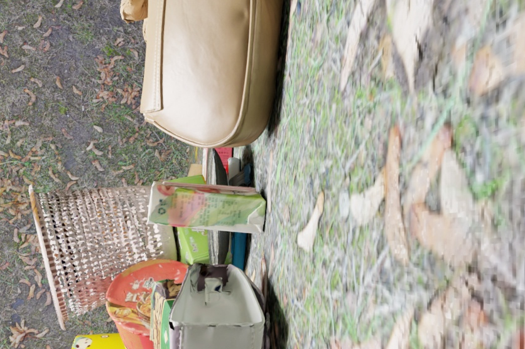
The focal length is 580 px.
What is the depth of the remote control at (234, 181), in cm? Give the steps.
Edges: (233, 157), (233, 253)
Physical size across the view ≈ 13.9 cm
Size in the image = 253 - 157 = 96 px
Depth = focal length × physical size / size in the image = 580 × 13.9 / 96 = 84.0 cm
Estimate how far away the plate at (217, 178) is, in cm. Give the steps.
Edges: (215, 149), (217, 264)
Physical size across the view ≈ 15.4 cm
Size in the image = √((217 - 215)² + (264 - 149)²) = 115 px
Depth = focal length × physical size / size in the image = 580 × 15.4 / 115 = 77.7 cm
